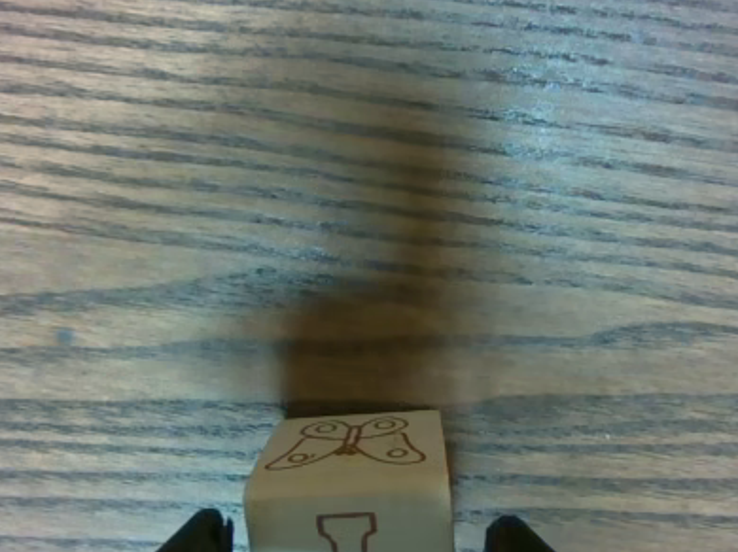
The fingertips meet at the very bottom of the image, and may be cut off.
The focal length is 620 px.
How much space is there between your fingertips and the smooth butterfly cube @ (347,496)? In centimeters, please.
1.4 centimeters
